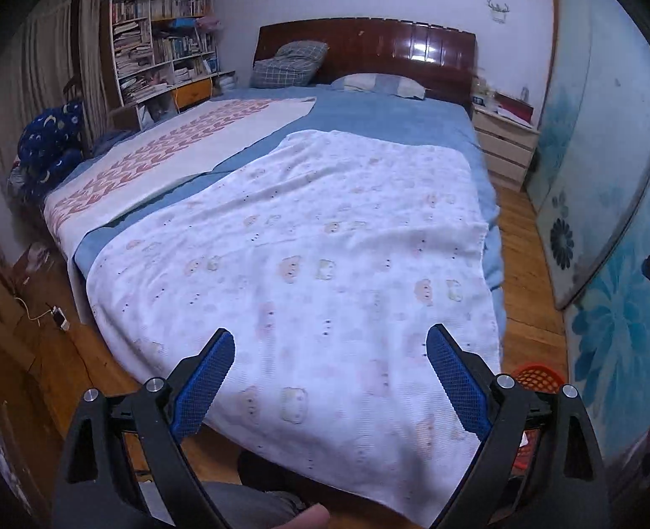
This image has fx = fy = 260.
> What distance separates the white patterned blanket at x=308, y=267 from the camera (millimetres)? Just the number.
279
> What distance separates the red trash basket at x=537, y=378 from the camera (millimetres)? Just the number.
443
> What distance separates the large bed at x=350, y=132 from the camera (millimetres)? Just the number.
748
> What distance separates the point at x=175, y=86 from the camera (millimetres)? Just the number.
1442
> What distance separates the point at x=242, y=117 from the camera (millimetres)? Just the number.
961
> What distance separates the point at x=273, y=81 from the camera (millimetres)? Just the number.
1457
